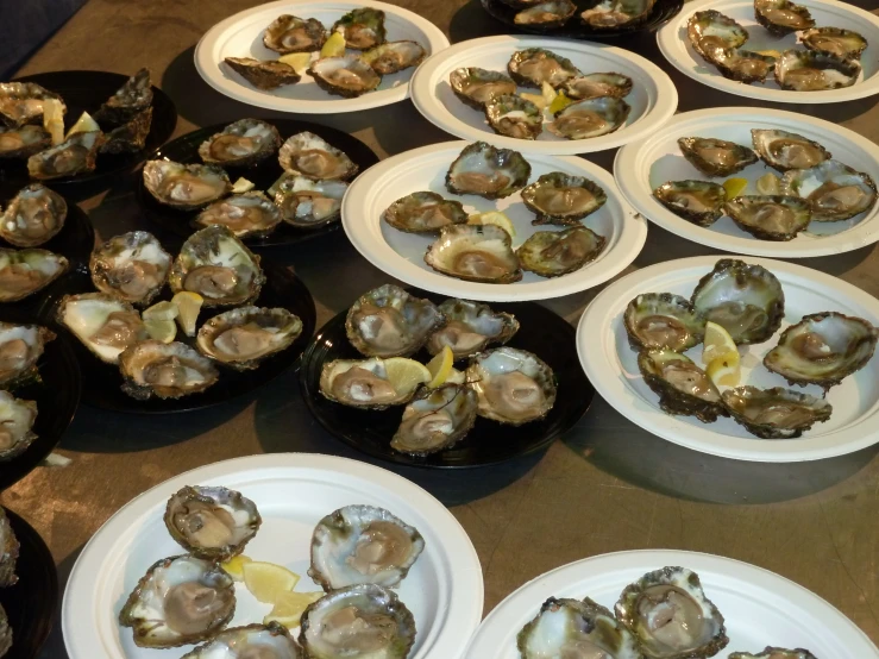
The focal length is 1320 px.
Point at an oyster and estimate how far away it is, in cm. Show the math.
Location: (357, 625)
Edges: (300, 628), (414, 622)
Span in pixels = sqrt((414 - 300)^2 + (628 - 622)^2) = 114 px
Physical span: about 6.6 cm
Distance = focal length * physical span / span in pixels = 1320 * 6.6 / 114 = 76.4 cm
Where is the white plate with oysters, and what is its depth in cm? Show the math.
Location: (479, 251)
Edges: (341, 211), (646, 234)
Span in pixels = sqrt((646 - 341)^2 + (234 - 211)^2) = 306 px
Physical span: about 24.2 cm
Distance = focal length * physical span / span in pixels = 1320 * 24.2 / 306 = 104.4 cm
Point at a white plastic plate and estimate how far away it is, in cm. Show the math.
Location: (276, 543)
Edges: (76, 560), (469, 539)
Span in pixels = sqrt((469 - 76)^2 + (560 - 539)^2) = 394 px
Physical span: about 23.6 cm
Distance = focal length * physical span / span in pixels = 1320 * 23.6 / 394 = 79.1 cm
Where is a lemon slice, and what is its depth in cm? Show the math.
Location: (268, 581)
Edges: (244, 575), (295, 587)
Span in pixels = sqrt((295 - 244)^2 + (587 - 575)^2) = 52 px
Physical span: about 3.1 cm
Distance = focal length * physical span / span in pixels = 1320 * 3.1 / 52 = 78.7 cm
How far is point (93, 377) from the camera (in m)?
0.897
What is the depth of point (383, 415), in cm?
86.6
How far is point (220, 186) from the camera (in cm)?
106.8
